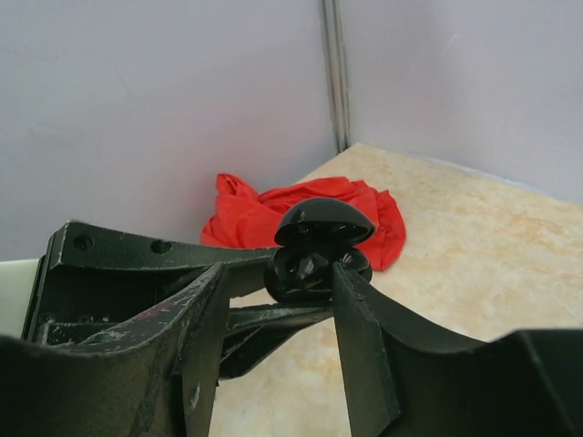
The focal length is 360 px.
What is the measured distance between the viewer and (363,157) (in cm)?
83.9

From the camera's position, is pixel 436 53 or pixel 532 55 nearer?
pixel 532 55

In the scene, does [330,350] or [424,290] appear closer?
[330,350]

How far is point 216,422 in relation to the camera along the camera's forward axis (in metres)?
0.415

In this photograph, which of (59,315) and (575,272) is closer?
(59,315)

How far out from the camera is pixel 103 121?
53.4 centimetres

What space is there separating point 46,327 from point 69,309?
0.015 m

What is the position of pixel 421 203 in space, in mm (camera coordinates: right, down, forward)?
(244, -34, 668)

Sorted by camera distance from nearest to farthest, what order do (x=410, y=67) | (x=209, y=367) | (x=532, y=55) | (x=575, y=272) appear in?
(x=209, y=367) < (x=575, y=272) < (x=532, y=55) < (x=410, y=67)

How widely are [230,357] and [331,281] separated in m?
0.071

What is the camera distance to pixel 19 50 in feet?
1.455

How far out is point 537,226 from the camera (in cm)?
57.1

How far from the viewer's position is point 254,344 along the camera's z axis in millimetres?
183

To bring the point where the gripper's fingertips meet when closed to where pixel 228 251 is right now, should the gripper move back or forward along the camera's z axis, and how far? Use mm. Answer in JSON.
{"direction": "forward", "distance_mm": 22}

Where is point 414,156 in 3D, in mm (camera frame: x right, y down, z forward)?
(278, -147, 802)

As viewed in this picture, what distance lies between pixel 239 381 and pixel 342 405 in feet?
0.436

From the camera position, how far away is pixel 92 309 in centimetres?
15.7

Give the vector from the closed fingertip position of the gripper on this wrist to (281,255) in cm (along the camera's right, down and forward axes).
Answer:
(0.0, -0.5, 0.7)

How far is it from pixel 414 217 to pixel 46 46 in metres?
0.611

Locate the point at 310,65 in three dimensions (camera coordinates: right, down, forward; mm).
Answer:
(41, -339, 770)

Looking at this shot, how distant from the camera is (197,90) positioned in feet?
2.030

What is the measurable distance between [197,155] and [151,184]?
99mm

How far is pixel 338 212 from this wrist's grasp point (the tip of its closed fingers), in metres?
0.035

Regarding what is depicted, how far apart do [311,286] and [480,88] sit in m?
0.628

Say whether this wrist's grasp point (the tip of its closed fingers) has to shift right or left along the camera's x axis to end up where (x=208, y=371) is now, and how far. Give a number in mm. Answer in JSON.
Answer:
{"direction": "left", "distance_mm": 21}

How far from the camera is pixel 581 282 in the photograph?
477 mm

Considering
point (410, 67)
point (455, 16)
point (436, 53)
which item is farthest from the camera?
point (410, 67)
